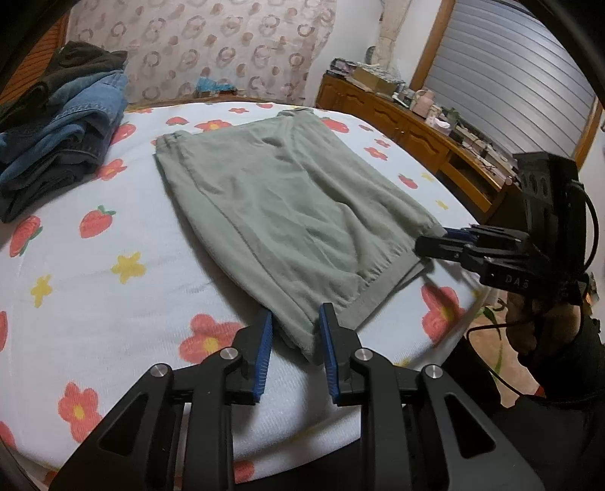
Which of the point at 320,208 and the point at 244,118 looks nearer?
the point at 320,208

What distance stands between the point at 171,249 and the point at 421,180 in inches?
14.39

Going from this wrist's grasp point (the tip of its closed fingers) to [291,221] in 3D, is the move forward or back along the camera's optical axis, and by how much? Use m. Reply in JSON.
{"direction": "forward", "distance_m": 0.041}

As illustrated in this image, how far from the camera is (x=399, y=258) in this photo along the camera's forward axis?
175 mm

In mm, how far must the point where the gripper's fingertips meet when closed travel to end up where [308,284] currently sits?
22

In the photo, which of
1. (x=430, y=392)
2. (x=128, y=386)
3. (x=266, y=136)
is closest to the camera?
(x=430, y=392)

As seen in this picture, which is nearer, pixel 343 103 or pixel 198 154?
pixel 198 154

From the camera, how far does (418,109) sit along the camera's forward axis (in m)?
1.351

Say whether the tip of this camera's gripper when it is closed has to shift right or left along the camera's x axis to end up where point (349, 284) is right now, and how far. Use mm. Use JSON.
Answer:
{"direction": "right", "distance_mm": 35}

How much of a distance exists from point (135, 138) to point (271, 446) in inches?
13.14

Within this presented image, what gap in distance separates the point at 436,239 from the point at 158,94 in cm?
219.3

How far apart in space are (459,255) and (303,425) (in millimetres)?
169

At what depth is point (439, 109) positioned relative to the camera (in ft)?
3.983

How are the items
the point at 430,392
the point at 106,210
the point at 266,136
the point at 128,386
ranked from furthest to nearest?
the point at 266,136, the point at 106,210, the point at 128,386, the point at 430,392

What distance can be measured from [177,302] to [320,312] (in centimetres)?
7.9

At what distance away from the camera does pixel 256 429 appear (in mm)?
88

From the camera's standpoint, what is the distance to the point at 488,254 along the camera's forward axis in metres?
0.145

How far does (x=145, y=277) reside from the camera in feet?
0.400

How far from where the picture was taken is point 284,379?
0.355ft

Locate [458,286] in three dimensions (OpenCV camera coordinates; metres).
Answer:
(0.161, 0.031, 0.191)

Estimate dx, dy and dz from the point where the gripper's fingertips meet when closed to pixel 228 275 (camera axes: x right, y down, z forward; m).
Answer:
(-0.040, -0.023, 0.004)

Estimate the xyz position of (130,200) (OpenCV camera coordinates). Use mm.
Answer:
(-139, -46, 156)

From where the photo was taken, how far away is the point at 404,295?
0.166 m

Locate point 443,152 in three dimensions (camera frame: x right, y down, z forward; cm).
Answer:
(87.5, -61.6, 109.4)

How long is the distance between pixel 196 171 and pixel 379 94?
187.2 cm

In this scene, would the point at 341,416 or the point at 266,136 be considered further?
the point at 266,136

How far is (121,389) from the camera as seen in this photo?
0.077 m
